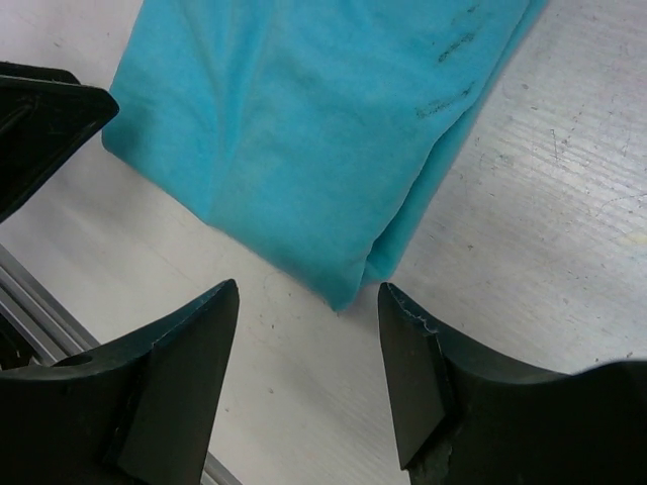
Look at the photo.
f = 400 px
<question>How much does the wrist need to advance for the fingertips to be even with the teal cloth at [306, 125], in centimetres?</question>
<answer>approx. 7 centimetres</answer>
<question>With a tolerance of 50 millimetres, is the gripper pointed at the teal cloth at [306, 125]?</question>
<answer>yes</answer>
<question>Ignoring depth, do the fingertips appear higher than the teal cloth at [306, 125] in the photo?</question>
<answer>no</answer>
